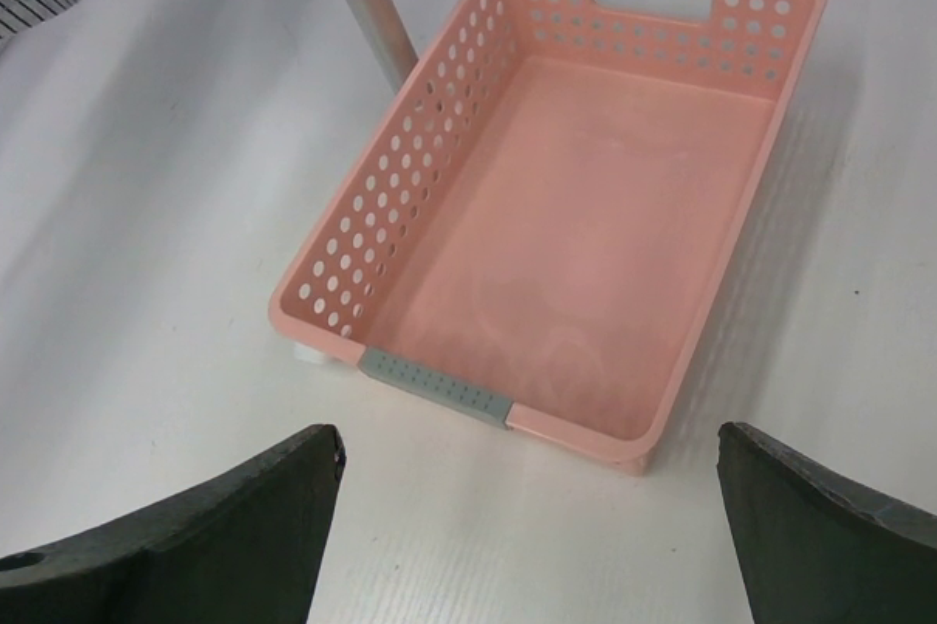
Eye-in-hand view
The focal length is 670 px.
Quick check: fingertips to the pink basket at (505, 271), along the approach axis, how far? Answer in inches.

9.0 inches

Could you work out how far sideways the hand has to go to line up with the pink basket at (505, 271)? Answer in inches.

Left 0.6 inches

